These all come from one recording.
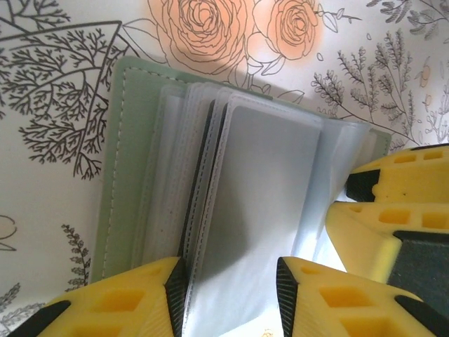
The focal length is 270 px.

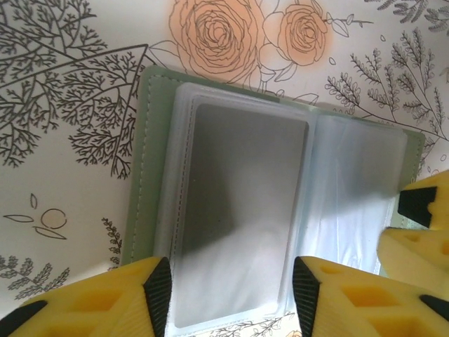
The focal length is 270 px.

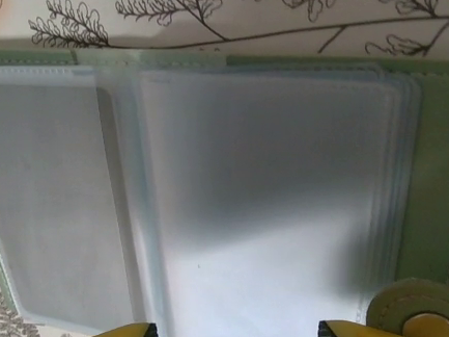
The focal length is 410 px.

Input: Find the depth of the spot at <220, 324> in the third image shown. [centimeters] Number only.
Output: 12.2
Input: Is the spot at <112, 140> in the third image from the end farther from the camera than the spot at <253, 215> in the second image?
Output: No
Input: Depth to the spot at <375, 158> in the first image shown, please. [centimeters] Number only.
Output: 16.7
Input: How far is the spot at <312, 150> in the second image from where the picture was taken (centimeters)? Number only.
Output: 12.8
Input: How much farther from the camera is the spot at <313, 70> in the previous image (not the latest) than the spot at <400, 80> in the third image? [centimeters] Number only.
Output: 4.6
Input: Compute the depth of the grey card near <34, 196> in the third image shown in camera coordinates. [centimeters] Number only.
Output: 12.7
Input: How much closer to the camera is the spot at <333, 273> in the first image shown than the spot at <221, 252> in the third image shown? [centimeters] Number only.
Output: 3.6
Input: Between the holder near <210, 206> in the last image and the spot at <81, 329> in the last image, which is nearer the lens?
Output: holder near <210, 206> in the last image
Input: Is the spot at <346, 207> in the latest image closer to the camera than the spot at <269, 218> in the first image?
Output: Yes
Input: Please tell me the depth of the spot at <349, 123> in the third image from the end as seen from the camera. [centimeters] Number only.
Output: 14.0
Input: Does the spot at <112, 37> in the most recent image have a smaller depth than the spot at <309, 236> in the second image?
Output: Yes
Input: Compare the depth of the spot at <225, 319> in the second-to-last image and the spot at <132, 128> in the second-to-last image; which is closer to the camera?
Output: spot at <132, 128> in the second-to-last image
